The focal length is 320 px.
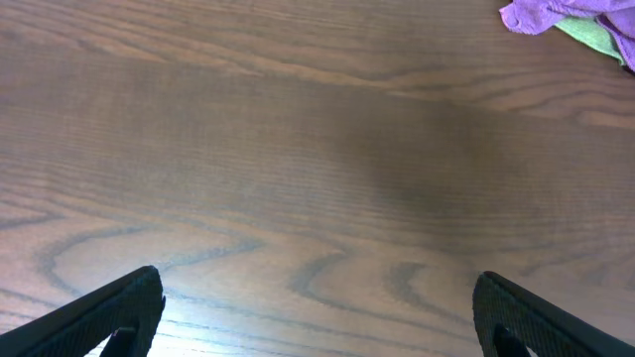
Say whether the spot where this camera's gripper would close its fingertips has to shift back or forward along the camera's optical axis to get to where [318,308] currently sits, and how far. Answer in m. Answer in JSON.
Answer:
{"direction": "forward", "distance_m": 0.202}

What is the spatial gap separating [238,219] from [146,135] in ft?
0.428

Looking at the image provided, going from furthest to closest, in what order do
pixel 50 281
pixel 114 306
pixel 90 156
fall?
1. pixel 90 156
2. pixel 50 281
3. pixel 114 306

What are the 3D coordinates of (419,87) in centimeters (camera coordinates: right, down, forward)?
(11.7, -10.0, 36.1)

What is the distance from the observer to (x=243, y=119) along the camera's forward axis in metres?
0.339

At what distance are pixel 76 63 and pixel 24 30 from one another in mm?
72

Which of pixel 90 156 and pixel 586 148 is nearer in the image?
pixel 90 156

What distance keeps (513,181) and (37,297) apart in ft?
1.555

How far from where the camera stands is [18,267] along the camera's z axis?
0.290 meters

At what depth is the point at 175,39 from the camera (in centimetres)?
35.8

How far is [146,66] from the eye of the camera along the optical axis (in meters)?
0.347

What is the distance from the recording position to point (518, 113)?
36.1 centimetres

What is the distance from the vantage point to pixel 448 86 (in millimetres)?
364

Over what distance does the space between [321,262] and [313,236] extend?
26mm

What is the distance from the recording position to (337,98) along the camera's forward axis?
352 mm

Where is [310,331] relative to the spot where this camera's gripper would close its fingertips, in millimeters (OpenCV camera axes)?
(-4, 106, 197)

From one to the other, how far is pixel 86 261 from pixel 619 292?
516 millimetres

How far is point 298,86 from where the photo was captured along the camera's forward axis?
35.2 centimetres

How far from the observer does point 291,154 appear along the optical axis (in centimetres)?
33.2

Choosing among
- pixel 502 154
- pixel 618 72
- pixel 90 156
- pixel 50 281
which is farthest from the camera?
pixel 618 72

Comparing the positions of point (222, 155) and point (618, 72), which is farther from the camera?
point (618, 72)

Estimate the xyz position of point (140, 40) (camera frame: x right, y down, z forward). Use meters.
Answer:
(-0.194, -0.152, 0.355)

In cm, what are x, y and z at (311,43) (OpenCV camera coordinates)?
(-0.4, -15.3, 36.7)

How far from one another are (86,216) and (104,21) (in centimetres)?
22.0

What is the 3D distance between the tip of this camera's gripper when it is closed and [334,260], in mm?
219

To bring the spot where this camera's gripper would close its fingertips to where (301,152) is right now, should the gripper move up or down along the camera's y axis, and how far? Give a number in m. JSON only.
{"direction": "up", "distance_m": 0.060}

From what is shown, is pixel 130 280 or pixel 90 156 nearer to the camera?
pixel 130 280
